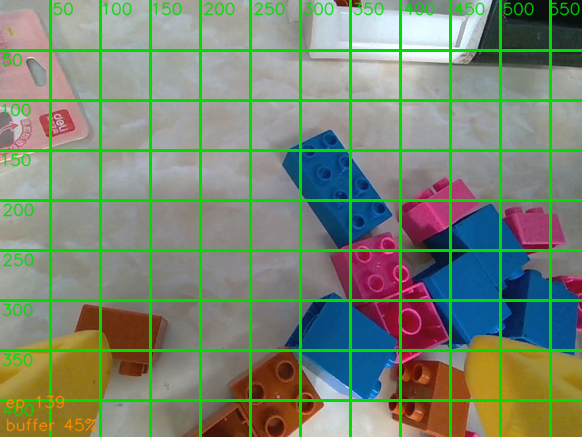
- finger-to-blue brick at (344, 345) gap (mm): 75
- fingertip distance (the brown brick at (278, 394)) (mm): 77
